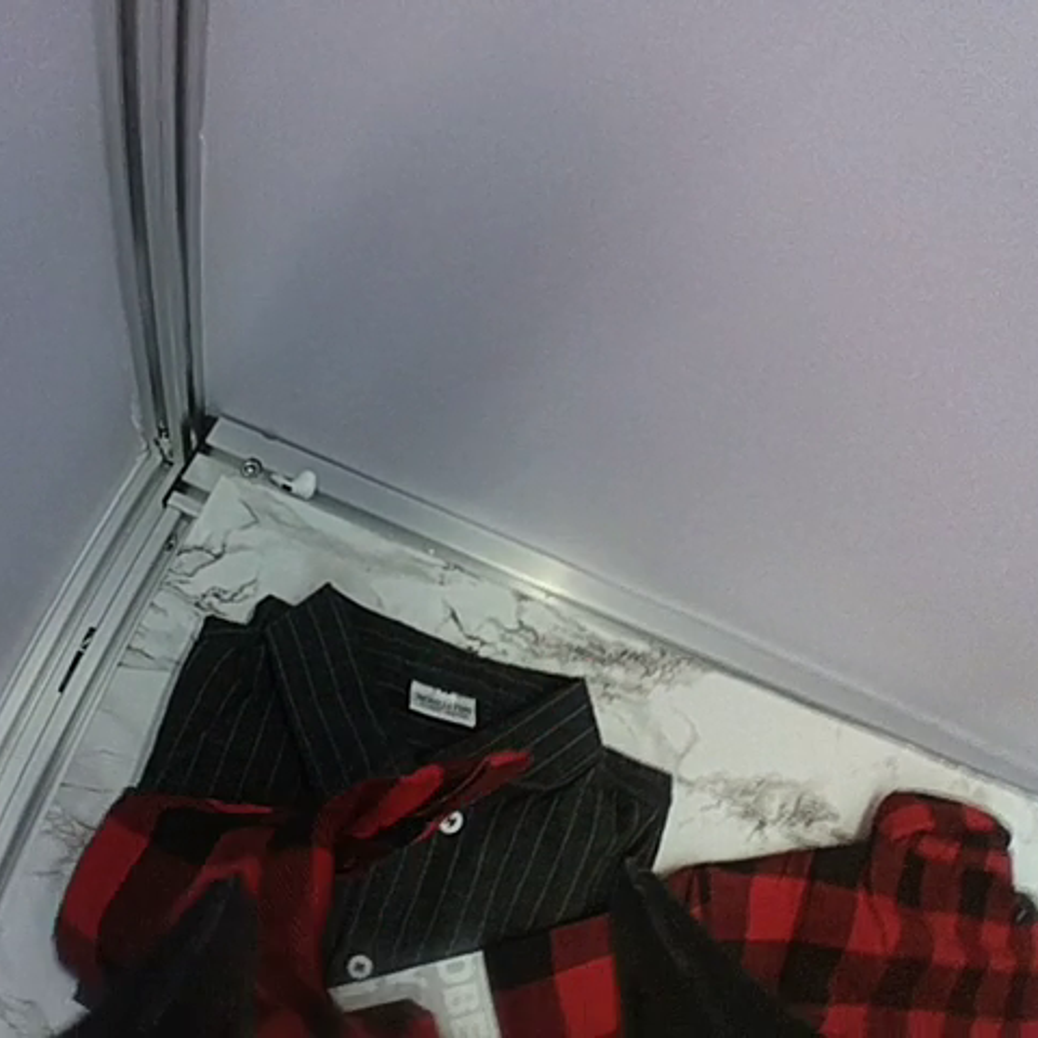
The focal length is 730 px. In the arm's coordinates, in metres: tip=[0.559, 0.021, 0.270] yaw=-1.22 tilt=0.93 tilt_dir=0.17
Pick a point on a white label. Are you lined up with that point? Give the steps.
White label: at (429, 701)
Where the gripper would land if lowered vertically: (319, 895)
Error right in the image ≈ 0.051 m
Error up in the image ≈ 0.091 m
Image right, in the arm's axes = (cos(yaw), sin(yaw)) = (cos(-1.22), sin(-1.22)) = (0.344, -0.939)
Image up, in the arm's axes = (-sin(yaw), cos(yaw)) = (0.939, 0.344)
Move = error right × image right + error up × image up = 0.051 × (0.344, -0.939) + 0.091 × (0.939, 0.344) = (0.103, -0.017) m
New position = tip + move = (0.559, 0.021) + (0.103, -0.017) = (0.662, 0.004) m
Distance to move = √(0.103² + (-0.017)²) = 0.104 m
Lined up (within 0.02 m)? 0.104 ≥ 0.02, so no
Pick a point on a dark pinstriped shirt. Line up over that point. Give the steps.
Dark pinstriped shirt: at (318, 697)
Where the gripper would land if lowered vertically: (319, 895)
Error right in the image ≈ -0.002 m
Error up in the image ≈ 0.089 m
Image right, in the arm's axes = (cos(yaw), sin(yaw)) = (cos(-1.22), sin(-1.22)) = (0.344, -0.939)
Image up, in the arm's axes = (-sin(yaw), cos(yaw)) = (0.939, 0.344)
Move = error right × image right + error up × image up = -0.002 × (0.344, -0.939) + 0.089 × (0.939, 0.344) = (0.083, 0.032) m
New position = tip + move = (0.559, 0.021) + (0.083, 0.032) = (0.642, 0.053) m
Distance to move = √(0.083² + 0.032²) = 0.089 m
Lined up already (within 0.02 m)? 0.089 ≥ 0.02, so no
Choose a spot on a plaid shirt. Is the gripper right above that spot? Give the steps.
Plaid shirt: at (900, 930)
Where the gripper would land if lowered vertically: (319, 895)
Error right in the image ≈ 0.357 m
Error up in the image ≈ -0.058 m
Image right, in the arm's axes = (cos(yaw), sin(yaw)) = (cos(-1.22), sin(-1.22)) = (0.344, -0.939)
Image up, in the arm's axes = (-sin(yaw), cos(yaw)) = (0.939, 0.344)
Move = error right × image right + error up × image up = 0.357 × (0.344, -0.939) + (-0.058) × (0.939, 0.344) = (0.068, -0.355) m
New position = tip + move = (0.559, 0.021) + (0.068, -0.355) = (0.627, -0.334) m
Distance to move = √(0.068² + (-0.355)²) = 0.361 m
Lined up (within 0.02 m)? 0.361 ≥ 0.02, so no
